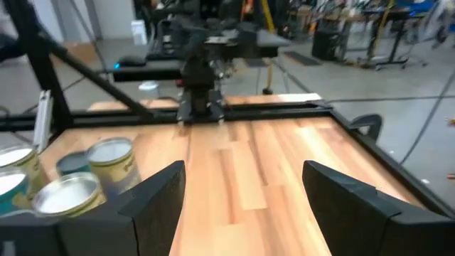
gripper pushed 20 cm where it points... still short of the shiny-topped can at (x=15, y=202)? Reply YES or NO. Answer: NO
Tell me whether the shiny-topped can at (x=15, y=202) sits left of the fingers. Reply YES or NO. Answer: YES
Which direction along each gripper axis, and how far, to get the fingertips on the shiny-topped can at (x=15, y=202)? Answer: 27.2 cm left; 12.8 cm down; 13.6 cm forward
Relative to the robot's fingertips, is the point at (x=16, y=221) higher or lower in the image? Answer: lower
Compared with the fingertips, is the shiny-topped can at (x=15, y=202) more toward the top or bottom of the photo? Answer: bottom
